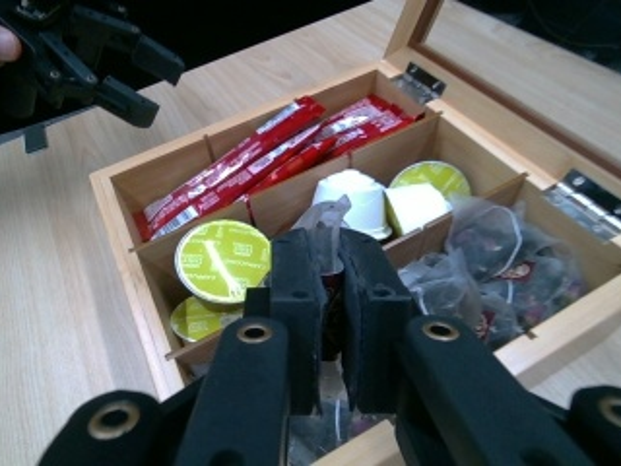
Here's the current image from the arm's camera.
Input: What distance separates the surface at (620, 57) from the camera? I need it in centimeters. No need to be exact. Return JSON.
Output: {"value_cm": 142}
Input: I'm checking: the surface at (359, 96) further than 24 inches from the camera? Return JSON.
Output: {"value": false}
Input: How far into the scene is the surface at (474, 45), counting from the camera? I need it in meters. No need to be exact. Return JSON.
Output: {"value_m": 0.28}
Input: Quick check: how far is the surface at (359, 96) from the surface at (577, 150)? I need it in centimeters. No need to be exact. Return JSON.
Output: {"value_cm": 15}
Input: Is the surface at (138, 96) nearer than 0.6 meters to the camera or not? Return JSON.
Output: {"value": true}
